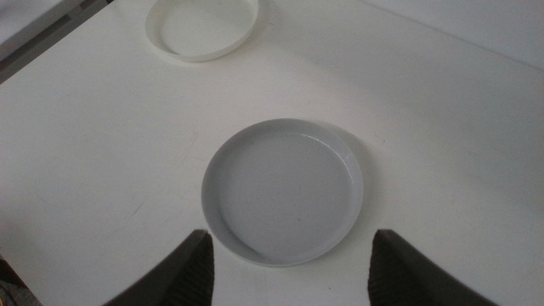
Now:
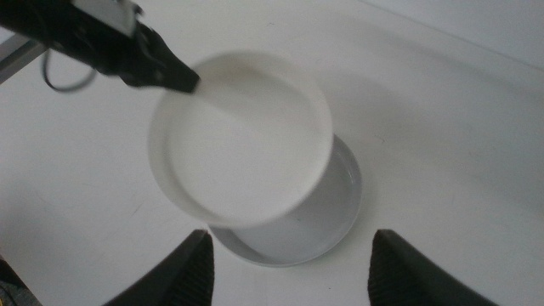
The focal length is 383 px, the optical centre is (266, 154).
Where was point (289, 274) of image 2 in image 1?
[289, 274]
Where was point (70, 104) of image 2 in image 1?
[71, 104]
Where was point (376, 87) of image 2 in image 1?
[376, 88]
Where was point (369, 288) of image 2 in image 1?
on the gripper
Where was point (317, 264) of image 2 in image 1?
[317, 264]
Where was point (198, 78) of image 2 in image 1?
moved
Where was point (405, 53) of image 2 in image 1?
[405, 53]
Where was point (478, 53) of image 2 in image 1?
[478, 54]
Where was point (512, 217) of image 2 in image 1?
[512, 217]
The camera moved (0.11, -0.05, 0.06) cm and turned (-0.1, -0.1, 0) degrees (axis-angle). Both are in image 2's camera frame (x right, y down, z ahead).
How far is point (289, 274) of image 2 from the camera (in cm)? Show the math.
In image 1: (289, 274)
Lens distortion: small
With the camera's turn undone = (289, 274) rotated by (0.1, 0.1, 0) degrees = (290, 273)
Parallax in x = 290 - 289 = 1 px, too small to triangulate
Estimated depth ≈ 39.7 cm
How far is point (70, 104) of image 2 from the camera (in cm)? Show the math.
In image 1: (71, 104)
Lens distortion: small
With the camera's turn undone = (71, 104) rotated by (0.1, 0.1, 0) degrees = (72, 103)
Parallax in x = 72 - 70 = 2 px, too small to triangulate
Estimated depth ≈ 57.6 cm
